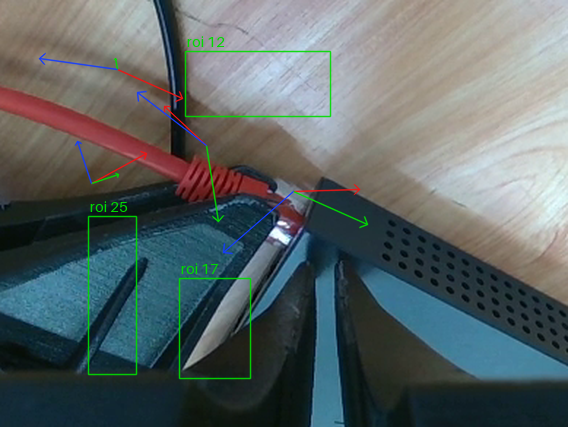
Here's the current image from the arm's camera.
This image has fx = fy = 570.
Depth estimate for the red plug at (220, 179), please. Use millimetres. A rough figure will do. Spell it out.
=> One hundred fifty-seven millimetres
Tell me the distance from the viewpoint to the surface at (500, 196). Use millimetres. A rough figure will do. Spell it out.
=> One hundred fifty-two millimetres
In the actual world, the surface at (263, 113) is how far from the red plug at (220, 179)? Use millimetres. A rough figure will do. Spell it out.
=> Twenty-one millimetres
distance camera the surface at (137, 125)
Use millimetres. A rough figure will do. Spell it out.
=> One hundred sixty-eight millimetres
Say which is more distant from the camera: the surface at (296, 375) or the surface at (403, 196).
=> The surface at (403, 196)
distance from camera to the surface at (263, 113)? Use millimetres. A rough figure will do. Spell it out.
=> One hundred fifty-five millimetres
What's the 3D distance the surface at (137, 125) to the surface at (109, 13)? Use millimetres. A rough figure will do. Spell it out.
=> Thirty-two millimetres
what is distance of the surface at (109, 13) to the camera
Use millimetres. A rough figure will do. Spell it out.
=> One hundred forty-nine millimetres
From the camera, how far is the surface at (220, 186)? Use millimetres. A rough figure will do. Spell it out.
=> One hundred fifty-eight millimetres
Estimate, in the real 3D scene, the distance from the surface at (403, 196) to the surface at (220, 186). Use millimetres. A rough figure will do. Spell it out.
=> Fifty-one millimetres
